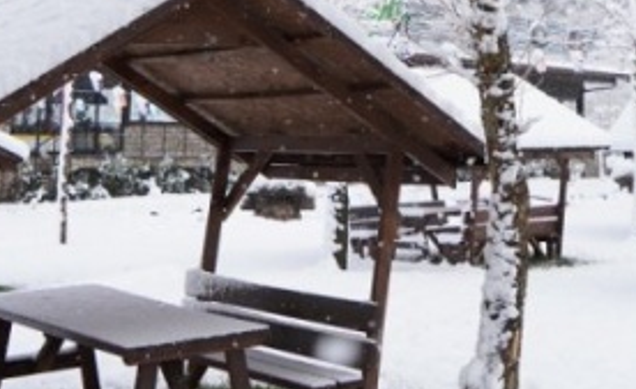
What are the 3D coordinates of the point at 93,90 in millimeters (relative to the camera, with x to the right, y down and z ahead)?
(-7211, -3411, 31401)

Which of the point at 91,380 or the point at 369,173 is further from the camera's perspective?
the point at 91,380

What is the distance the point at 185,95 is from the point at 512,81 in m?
3.12

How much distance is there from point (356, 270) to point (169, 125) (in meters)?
16.7

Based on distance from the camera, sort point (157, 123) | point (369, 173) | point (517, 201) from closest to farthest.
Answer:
point (517, 201) < point (369, 173) < point (157, 123)

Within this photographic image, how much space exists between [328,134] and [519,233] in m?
1.93

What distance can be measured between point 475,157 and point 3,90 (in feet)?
10.6

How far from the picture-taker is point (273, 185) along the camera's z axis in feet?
89.6

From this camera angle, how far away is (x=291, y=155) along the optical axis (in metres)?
8.04

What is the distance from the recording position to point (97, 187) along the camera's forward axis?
29364 millimetres

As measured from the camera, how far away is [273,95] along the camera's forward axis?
23.1ft

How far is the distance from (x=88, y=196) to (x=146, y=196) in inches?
64.8

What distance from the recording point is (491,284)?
5880 millimetres

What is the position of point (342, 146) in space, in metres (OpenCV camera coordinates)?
(0.18, -0.36, 6.99)

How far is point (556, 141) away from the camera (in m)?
16.9

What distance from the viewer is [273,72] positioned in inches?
259

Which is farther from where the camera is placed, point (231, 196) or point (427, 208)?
point (427, 208)

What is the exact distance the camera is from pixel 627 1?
24.6m

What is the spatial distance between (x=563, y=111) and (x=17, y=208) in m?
15.8

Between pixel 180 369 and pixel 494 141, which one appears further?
pixel 180 369

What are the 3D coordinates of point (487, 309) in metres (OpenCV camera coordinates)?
(1.06, 0.72, 5.94)

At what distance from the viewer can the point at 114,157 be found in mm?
31081

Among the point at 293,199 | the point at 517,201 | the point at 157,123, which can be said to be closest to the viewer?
the point at 517,201
